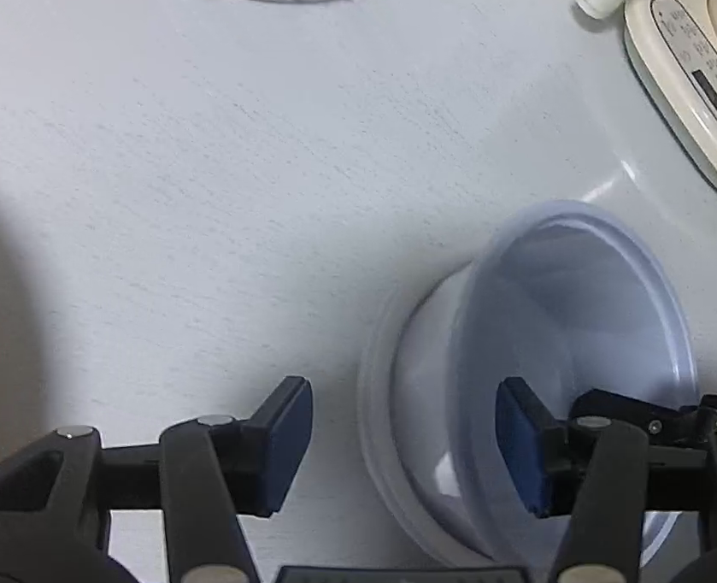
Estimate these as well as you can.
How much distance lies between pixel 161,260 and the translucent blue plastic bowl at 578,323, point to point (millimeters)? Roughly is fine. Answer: 151
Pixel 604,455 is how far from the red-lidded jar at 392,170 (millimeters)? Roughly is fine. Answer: No red-lidded jar in view
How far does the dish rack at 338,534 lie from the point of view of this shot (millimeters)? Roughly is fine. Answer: Not in view
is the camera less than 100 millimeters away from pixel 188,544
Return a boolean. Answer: True
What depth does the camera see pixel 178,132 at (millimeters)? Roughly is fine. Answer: 246
